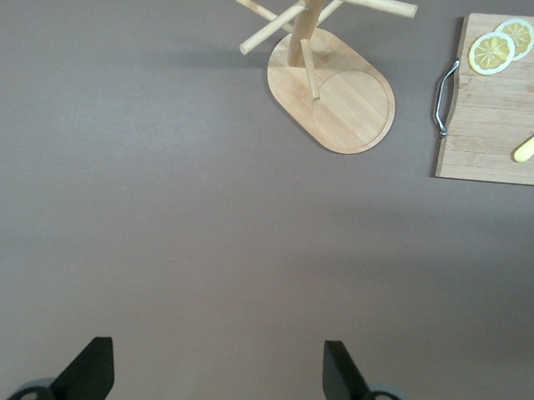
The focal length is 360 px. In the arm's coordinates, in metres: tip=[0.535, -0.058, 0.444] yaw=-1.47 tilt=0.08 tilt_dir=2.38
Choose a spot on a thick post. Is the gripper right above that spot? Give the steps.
Thick post: at (305, 23)
Going straight down, the gripper lands at: (252, 224)
Offset right in the picture ≈ 0.067 m
Offset up in the picture ≈ 0.245 m
Picture right, in the arm's axes = (cos(yaw), sin(yaw)) = (cos(-1.47), sin(-1.47)) = (0.101, -0.995)
Picture up, in the arm's axes = (-sin(yaw), cos(yaw)) = (0.995, 0.101)
Move = offset right · picture right + offset up · picture up = 0.067 · (0.101, -0.995) + 0.245 · (0.995, 0.101) = (0.251, -0.042) m
Goal = tip + move = (0.535, -0.058) + (0.251, -0.042) = (0.786, -0.100) m
Length of the move = √(0.251² + (-0.042)²) = 0.254 m
Lined up (within 0.02 m)? 0.254 ≥ 0.02, so no
